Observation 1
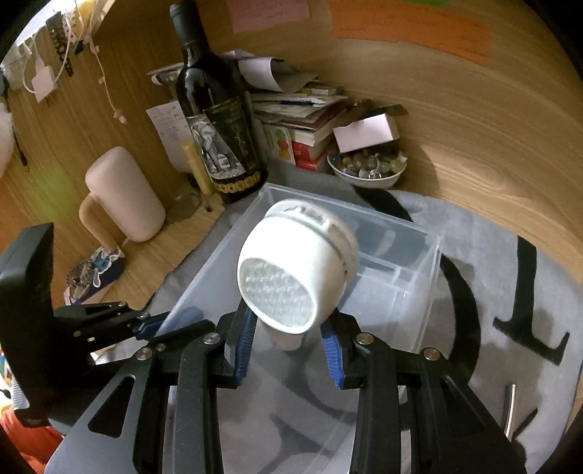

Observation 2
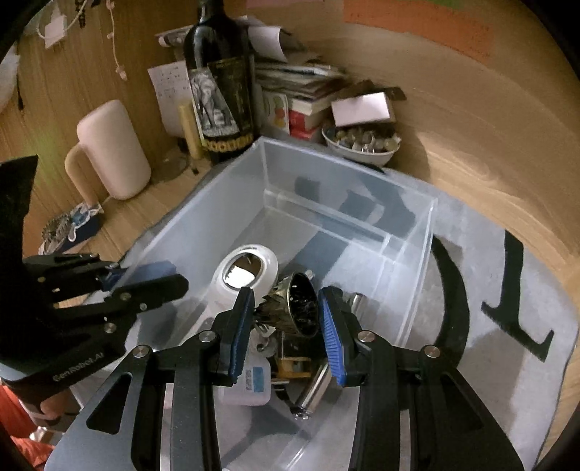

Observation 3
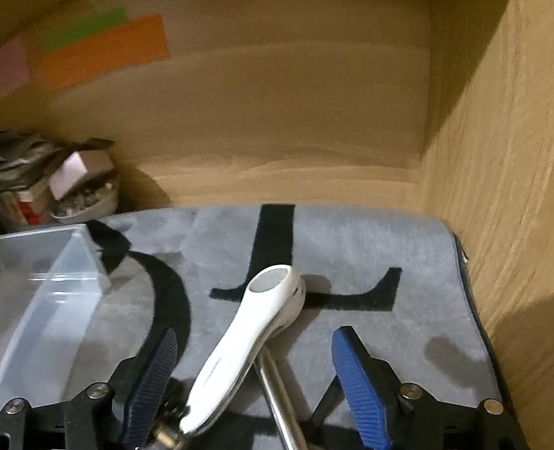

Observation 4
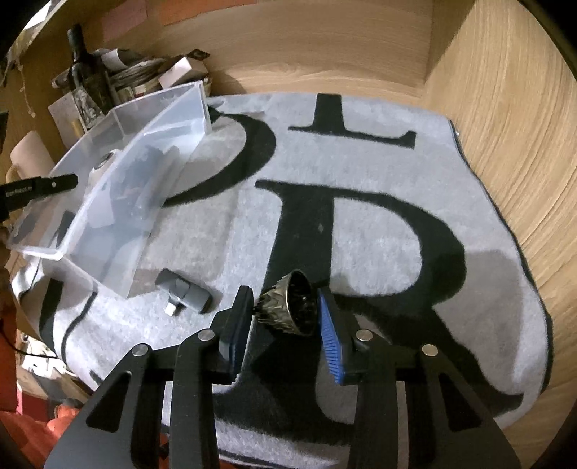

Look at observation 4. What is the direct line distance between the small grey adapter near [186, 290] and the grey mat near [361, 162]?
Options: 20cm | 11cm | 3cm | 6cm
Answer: 20cm
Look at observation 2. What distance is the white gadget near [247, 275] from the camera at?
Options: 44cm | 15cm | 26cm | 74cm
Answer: 15cm
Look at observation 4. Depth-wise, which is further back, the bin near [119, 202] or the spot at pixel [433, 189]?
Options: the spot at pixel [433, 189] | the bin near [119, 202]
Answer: the spot at pixel [433, 189]
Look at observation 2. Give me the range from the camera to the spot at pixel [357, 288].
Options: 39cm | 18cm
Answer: 18cm
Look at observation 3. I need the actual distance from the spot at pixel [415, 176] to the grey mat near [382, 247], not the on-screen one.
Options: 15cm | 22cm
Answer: 15cm
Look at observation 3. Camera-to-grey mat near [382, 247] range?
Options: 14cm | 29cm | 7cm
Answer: 29cm
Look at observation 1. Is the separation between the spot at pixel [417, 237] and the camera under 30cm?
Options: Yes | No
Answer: Yes
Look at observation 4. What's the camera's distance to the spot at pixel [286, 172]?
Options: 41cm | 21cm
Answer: 21cm
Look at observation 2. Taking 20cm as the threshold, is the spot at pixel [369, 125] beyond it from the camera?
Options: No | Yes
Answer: Yes
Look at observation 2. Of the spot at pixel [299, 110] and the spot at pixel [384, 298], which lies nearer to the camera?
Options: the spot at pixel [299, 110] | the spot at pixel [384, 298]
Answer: the spot at pixel [384, 298]
